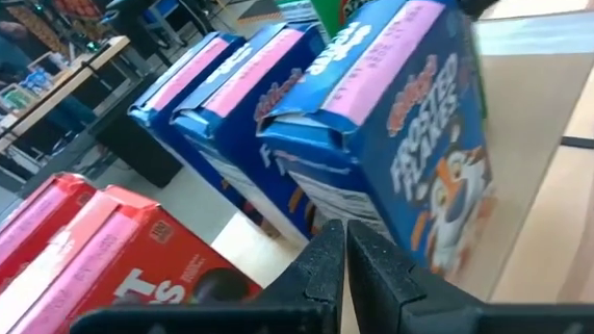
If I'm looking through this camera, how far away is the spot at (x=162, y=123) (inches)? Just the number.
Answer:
7.0
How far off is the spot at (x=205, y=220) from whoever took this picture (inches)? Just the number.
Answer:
78.3
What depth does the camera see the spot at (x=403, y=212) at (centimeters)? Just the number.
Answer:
11.2
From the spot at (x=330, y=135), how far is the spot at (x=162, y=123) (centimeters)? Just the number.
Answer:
11.7
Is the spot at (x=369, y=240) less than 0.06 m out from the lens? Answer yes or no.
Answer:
no
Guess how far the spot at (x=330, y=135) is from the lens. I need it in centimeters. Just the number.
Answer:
9.3
